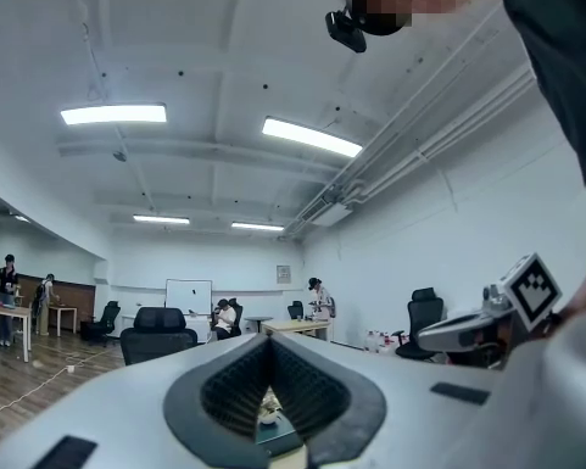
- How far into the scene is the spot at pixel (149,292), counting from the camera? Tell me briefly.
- Close to 11.9 feet.
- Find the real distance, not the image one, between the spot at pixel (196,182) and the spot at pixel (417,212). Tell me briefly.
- Looks like 13.1 feet.
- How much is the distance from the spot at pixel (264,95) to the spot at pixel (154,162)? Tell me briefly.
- Best guess: 7.4 feet.
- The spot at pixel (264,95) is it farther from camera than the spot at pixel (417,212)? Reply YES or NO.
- NO
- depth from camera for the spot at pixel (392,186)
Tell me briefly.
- 10.1 feet.
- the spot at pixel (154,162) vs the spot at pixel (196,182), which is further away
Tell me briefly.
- Looks like the spot at pixel (196,182).
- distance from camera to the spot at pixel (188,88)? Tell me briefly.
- I'd say 5.8 feet.
